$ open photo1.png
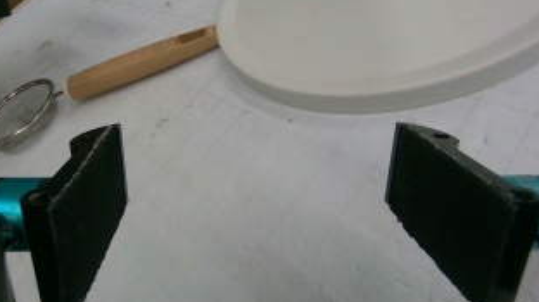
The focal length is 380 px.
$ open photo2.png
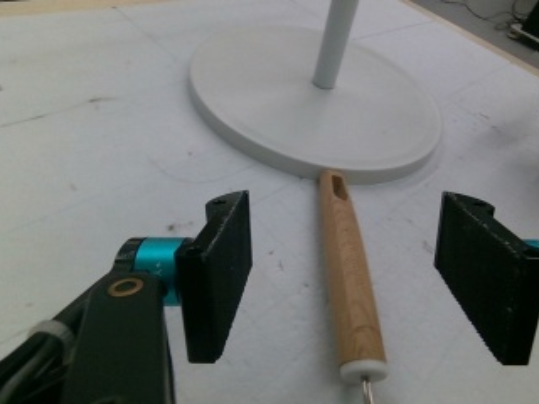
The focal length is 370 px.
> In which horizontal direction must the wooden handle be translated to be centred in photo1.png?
right
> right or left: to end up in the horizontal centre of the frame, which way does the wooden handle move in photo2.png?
left
